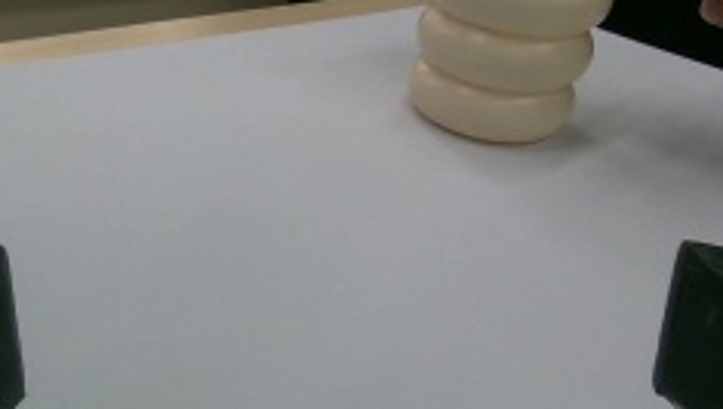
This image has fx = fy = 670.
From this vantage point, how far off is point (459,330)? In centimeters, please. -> Depth: 26 centimeters.
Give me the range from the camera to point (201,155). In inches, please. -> Approximately 14 inches.
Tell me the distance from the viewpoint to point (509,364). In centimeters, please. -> About 25 centimeters.
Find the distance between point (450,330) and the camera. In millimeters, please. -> It's about 261 millimeters away.
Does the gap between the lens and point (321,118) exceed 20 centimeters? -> Yes.
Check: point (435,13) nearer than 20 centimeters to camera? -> No.
